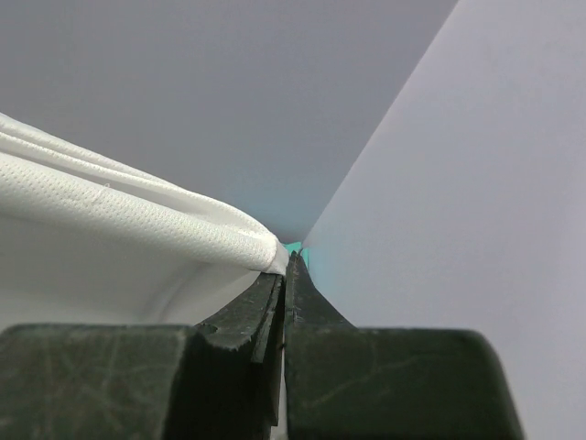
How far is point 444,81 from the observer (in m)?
0.596

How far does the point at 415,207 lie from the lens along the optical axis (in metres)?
0.557

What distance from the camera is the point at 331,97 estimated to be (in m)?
0.729

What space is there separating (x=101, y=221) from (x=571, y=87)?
46.0cm

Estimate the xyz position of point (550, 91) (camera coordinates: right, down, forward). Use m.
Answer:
(0.281, -0.142, 0.399)

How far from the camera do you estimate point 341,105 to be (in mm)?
741

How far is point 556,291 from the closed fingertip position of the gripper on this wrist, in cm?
30.2

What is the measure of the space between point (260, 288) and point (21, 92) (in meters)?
0.826

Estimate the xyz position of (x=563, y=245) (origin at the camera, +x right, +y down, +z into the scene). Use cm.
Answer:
(24.7, 2.5, 33.4)

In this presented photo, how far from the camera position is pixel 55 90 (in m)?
0.687

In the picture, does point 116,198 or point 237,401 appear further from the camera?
point 116,198

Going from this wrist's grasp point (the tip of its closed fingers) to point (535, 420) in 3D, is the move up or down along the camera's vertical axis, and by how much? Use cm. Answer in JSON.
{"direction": "down", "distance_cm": 15.5}

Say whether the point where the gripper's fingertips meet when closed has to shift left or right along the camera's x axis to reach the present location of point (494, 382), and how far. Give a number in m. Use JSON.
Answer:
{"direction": "right", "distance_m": 0.022}

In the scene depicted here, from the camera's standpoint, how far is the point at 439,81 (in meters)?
0.611

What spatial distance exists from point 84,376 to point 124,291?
129mm

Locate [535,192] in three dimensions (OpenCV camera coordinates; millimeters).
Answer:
(249, -28, 378)

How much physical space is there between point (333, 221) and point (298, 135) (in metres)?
0.209

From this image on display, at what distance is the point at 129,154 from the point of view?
30.71 inches

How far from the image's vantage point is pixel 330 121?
760 mm

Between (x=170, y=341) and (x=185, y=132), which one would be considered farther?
(x=185, y=132)

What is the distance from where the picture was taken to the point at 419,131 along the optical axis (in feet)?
2.023

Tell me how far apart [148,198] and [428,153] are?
0.531 meters

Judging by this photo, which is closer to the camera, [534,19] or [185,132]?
[534,19]

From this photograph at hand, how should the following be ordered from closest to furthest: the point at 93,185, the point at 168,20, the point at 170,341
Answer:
the point at 170,341 < the point at 93,185 < the point at 168,20

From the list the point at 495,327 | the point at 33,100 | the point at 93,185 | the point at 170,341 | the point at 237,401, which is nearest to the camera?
the point at 170,341

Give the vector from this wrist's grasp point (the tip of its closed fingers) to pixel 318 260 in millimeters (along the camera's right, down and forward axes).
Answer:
(47, 79, 679)

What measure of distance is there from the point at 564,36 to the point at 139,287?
0.505 meters
